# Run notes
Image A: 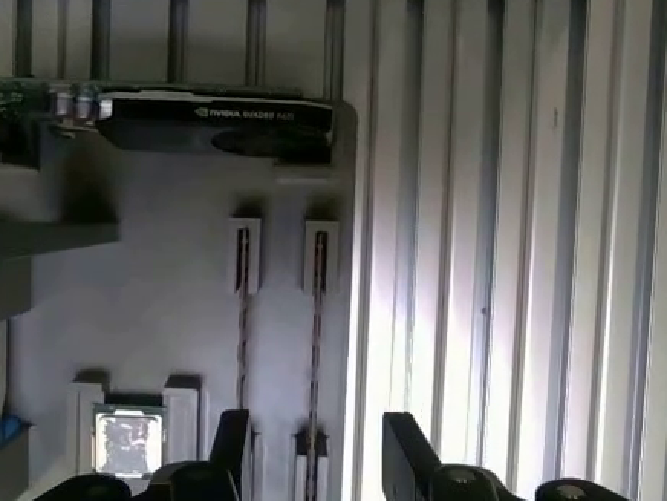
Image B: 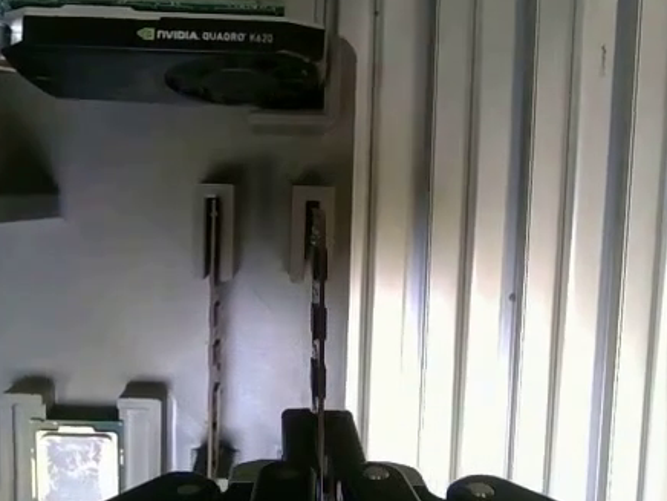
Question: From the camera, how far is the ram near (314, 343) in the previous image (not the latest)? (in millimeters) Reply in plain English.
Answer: The range from the camera to the ram near (314, 343) in the previous image (not the latest) is 300 millimetres.

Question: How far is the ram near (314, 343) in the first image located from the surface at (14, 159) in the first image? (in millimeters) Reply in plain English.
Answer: The segment joining the ram near (314, 343) in the first image and the surface at (14, 159) in the first image has a length of 167 millimetres.

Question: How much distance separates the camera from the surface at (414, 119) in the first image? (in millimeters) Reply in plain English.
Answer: From where the picture was taken, the surface at (414, 119) in the first image is about 302 millimetres away.

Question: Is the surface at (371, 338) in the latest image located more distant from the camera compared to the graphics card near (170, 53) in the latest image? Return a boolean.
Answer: True

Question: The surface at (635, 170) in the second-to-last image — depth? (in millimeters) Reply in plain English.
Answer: The surface at (635, 170) in the second-to-last image appears at a camera distance of 312 millimetres.

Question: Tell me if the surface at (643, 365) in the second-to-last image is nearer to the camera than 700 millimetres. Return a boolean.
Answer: True

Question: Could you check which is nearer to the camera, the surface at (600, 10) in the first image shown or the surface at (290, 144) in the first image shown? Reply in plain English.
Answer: Comparing how far the surface at (600, 10) in the first image shown and the surface at (290, 144) in the first image shown are from the camera, the nearer is the surface at (290, 144) in the first image shown.

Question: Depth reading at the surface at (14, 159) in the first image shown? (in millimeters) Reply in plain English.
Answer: From the lens, the surface at (14, 159) in the first image shown is about 266 millimetres away.

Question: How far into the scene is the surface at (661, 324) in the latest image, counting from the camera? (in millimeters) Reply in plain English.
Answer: The camera is separated from the surface at (661, 324) in the latest image by 261 millimetres.

